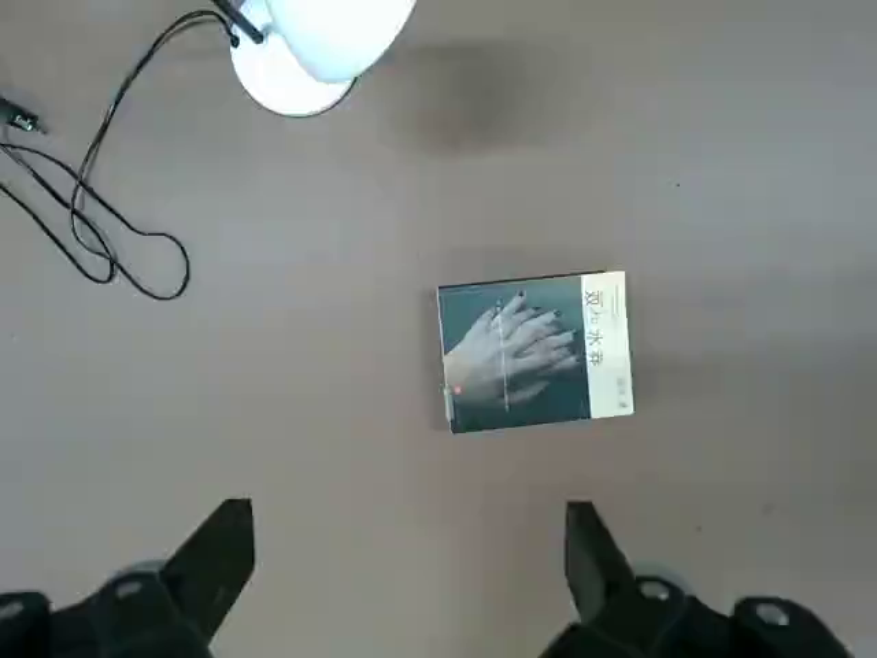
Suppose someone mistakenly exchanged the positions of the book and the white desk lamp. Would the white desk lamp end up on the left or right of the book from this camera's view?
right
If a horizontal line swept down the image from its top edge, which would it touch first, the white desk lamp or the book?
the white desk lamp
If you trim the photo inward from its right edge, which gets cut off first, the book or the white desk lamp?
the book
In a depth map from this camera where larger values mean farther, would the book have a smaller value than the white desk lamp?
no
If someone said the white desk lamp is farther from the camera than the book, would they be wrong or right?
wrong
